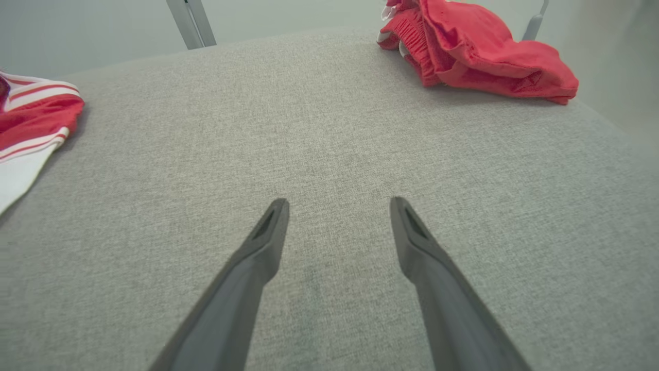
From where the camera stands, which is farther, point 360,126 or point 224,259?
point 360,126

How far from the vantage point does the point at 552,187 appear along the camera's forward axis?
0.523 ft

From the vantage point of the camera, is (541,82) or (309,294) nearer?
(309,294)

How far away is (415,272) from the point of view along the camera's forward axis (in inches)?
3.28

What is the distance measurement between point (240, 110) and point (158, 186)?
3.48 inches

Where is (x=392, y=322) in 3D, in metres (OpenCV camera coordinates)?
(0.030, 0.064, 0.116)

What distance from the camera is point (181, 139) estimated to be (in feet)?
0.63

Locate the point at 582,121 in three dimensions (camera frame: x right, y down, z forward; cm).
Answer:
(21.3, -5.3, 20.1)

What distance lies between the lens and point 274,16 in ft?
1.92

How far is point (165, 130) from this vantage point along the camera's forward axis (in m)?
0.20

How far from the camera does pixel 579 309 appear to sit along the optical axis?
11.6cm

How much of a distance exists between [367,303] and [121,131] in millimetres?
231

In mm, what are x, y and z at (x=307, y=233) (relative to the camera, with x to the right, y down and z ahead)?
(-11, 27, 143)

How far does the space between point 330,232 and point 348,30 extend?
0.994ft

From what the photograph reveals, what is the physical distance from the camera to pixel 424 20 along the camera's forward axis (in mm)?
196

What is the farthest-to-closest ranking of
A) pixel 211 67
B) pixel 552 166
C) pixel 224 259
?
pixel 211 67 > pixel 552 166 > pixel 224 259

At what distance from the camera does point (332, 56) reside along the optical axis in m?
0.28

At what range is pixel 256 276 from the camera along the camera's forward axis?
78 mm

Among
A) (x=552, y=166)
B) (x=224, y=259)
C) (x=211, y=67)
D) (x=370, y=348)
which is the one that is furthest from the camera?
(x=211, y=67)

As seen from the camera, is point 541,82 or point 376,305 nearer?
point 376,305

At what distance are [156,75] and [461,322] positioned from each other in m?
0.34

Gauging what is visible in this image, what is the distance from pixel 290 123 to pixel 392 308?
0.15 m

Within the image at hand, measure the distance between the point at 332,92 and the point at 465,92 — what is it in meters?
0.12
